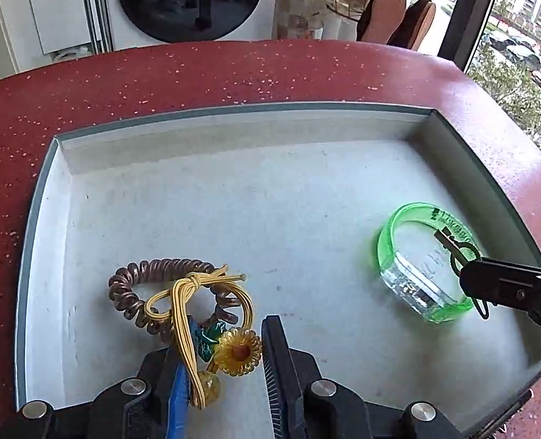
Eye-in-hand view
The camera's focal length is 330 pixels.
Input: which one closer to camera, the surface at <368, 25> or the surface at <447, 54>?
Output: surface at <368, 25>
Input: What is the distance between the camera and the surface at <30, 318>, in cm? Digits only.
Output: 10.5
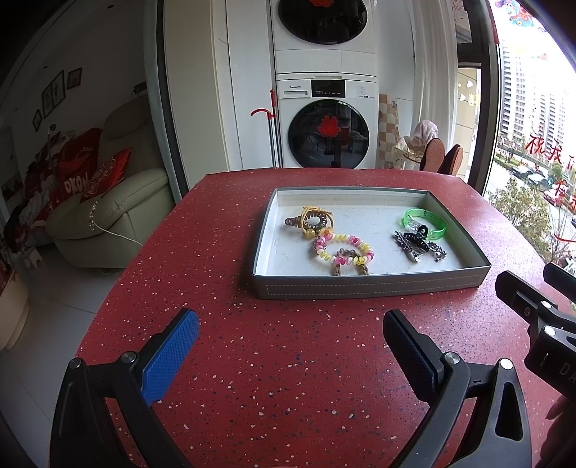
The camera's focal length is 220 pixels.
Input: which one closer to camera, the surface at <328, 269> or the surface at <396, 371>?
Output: surface at <396, 371>
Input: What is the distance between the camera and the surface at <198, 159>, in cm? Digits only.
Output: 103.3
